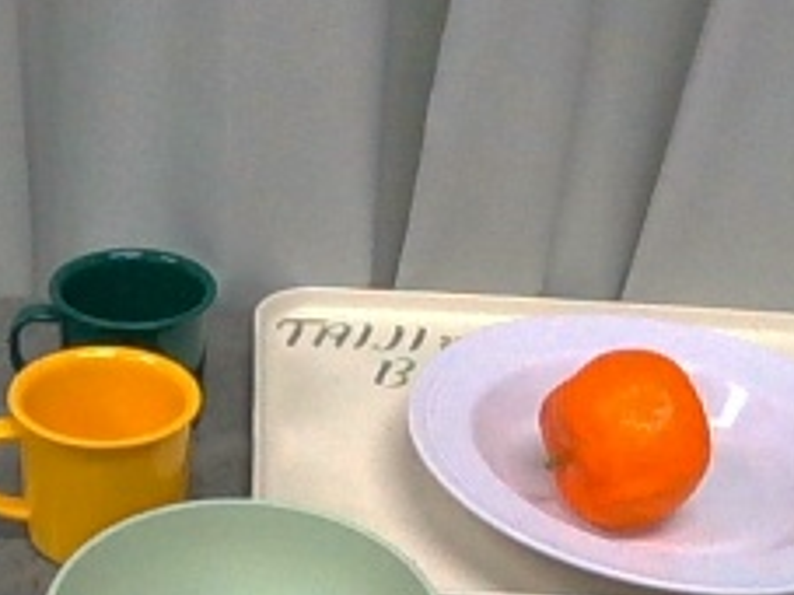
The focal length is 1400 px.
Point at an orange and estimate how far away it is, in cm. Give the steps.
Location: (624, 418)
Edges: (594, 357), (659, 519)
Apparent span = √((659 - 594)² + (519 - 357)²) = 175 px
Physical span ≈ 7.5 cm
Depth = focal length · physical span / apparent span = 1400 · 7.5 / 175 = 60.0 cm
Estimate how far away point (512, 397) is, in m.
0.680
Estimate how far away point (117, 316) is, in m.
0.654
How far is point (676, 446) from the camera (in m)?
0.570
